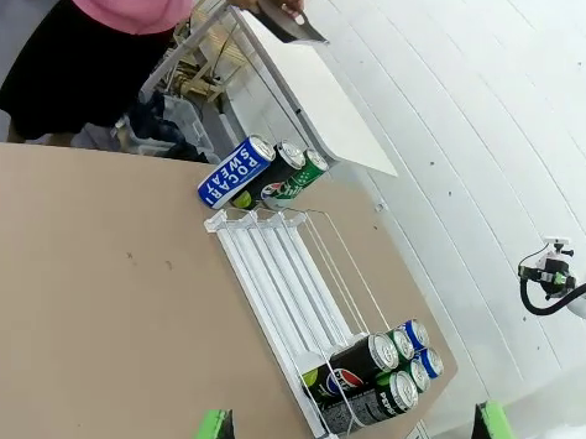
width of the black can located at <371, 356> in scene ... 53 mm
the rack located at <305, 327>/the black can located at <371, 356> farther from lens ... the rack
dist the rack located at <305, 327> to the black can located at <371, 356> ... 180 mm
